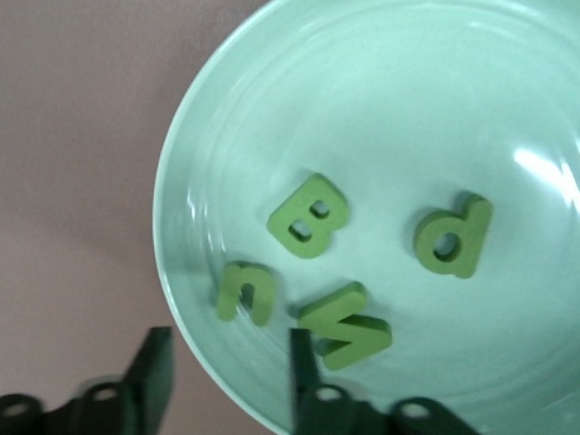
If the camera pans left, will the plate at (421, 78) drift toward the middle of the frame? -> no
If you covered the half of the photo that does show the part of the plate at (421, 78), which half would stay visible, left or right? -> left
